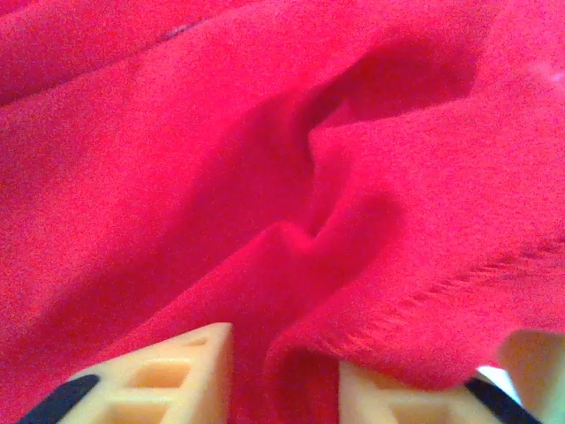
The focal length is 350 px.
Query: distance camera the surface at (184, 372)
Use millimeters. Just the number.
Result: 72
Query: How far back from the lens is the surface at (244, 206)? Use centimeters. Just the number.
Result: 10.9
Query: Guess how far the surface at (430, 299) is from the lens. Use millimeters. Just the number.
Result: 58
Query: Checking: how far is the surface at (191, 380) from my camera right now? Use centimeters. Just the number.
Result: 6.4
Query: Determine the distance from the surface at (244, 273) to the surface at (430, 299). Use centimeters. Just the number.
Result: 5.4
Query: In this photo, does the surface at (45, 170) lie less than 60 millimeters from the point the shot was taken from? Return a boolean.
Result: False
